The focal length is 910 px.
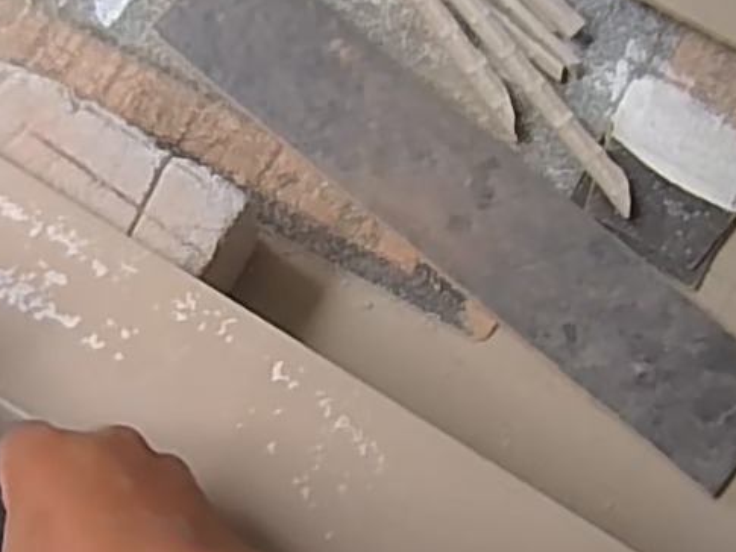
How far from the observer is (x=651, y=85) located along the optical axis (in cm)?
50.1

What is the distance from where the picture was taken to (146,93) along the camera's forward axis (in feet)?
1.689

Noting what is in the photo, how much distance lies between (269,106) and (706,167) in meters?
0.244

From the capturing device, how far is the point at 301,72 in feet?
1.657

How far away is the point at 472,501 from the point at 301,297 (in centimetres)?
15.4

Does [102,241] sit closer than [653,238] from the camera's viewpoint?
Yes

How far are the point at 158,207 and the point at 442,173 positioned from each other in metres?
0.153

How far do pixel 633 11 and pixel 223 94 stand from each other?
0.236 metres

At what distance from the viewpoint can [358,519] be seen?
40.9cm

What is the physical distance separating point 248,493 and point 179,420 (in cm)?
4.4

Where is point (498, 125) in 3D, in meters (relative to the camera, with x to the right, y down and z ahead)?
(0.073, -0.084, 0.503)

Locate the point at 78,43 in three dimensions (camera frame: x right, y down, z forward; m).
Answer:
(-0.161, -0.130, 0.523)

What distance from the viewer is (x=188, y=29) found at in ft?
1.674

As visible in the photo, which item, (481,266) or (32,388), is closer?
(32,388)

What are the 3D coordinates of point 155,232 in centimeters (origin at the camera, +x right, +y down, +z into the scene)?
(-9.8, -2.0, 43.5)

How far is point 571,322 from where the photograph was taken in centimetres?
48.5

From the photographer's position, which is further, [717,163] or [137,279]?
[717,163]

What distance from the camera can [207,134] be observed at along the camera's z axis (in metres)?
0.512

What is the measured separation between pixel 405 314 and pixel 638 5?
0.220 meters

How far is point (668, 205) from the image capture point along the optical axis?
1.615ft

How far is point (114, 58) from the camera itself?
0.520 metres
